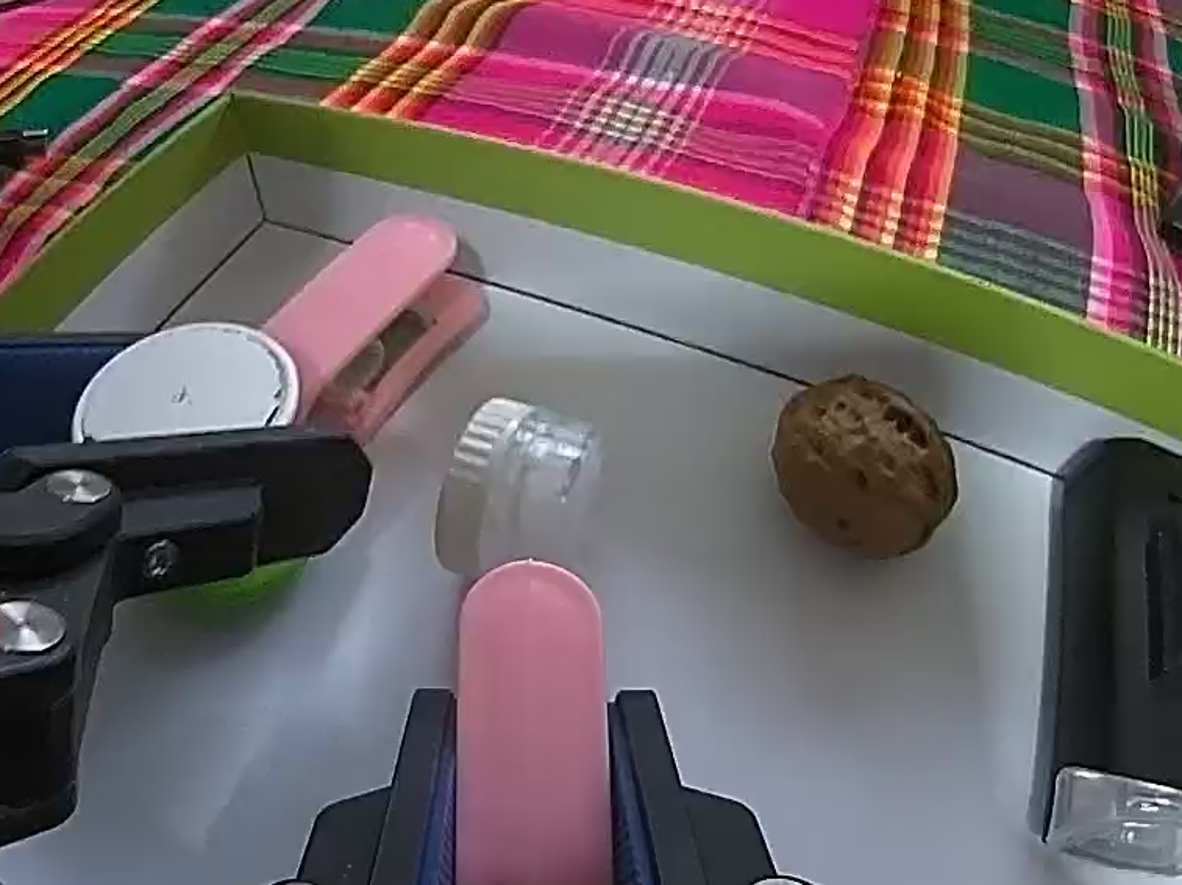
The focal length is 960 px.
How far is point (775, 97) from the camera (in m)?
0.228
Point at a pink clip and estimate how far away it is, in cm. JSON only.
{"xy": [531, 745], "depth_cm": 10.5}
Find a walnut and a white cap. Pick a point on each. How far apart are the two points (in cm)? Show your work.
Walnut: pixel (862, 467), depth: about 13.1 cm
White cap: pixel (523, 472), depth: about 12.9 cm
Difference in the image plane: about 4.8 cm
Depth difference = 13.1 - 12.9 = 0.2 cm
Total distance = sqrt(difference in the image plane^2 + depth difference^2) = sqrt(4.8^2 + 0.2^2) = 4.8 cm
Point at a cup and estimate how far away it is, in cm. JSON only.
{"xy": [188, 386], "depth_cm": 13.2}
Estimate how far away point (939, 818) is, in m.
0.121
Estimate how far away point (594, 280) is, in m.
0.174
